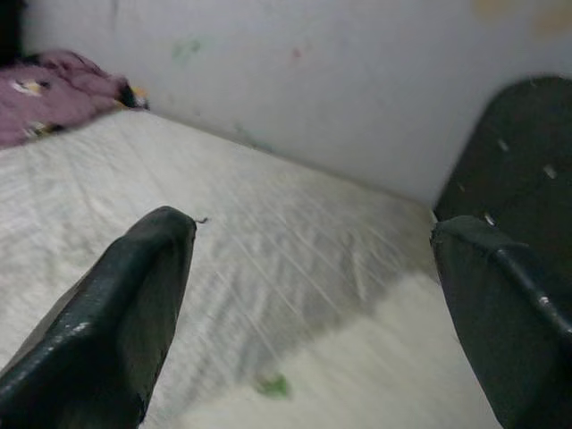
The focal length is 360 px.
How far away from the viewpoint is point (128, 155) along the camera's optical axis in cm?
105.6

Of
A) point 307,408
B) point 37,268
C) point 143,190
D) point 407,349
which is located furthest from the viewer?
point 143,190

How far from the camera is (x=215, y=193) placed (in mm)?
994

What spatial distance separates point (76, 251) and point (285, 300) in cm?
39.0

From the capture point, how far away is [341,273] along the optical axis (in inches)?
32.45

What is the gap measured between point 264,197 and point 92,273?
98.5 cm

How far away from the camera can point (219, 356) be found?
0.543m

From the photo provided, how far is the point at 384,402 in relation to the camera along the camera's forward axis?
0.401 m

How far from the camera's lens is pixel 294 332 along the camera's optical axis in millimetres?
630

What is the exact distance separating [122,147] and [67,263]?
1.851 feet

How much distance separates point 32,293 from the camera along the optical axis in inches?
21.58

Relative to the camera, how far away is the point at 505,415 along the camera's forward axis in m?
0.073

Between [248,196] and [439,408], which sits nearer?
[439,408]

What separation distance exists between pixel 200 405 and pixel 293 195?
0.731 metres

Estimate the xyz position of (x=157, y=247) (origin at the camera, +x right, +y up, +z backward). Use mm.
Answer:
(-27, -8, -75)

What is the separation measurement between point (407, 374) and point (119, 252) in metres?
0.454

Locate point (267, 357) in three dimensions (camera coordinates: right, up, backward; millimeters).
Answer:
(-29, -231, -567)

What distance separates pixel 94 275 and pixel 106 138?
1.195 metres

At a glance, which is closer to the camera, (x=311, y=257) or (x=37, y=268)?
(x=37, y=268)

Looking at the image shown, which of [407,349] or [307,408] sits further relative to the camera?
[407,349]

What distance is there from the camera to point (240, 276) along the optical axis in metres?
0.717

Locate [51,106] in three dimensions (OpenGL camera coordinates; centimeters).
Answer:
(-73.0, 32.1, -113.0)

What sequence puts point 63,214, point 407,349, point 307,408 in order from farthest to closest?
point 63,214
point 407,349
point 307,408
